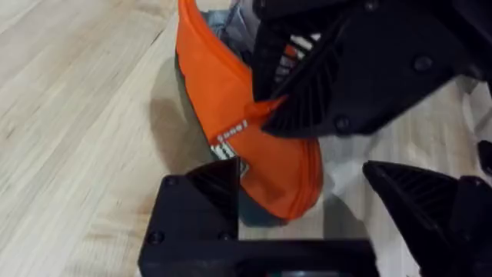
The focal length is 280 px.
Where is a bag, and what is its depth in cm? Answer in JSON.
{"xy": [254, 146], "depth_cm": 20.5}
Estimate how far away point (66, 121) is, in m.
0.26
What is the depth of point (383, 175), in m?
0.18
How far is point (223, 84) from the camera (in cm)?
20.5
